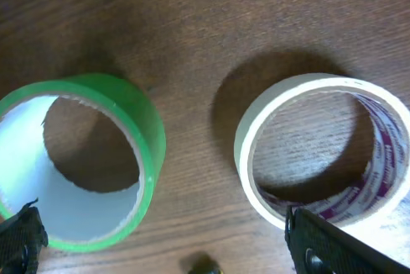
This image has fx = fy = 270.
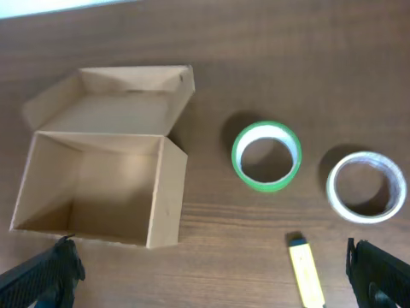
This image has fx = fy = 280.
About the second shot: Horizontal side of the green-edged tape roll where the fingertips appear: left
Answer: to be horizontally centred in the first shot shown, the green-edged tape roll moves right.
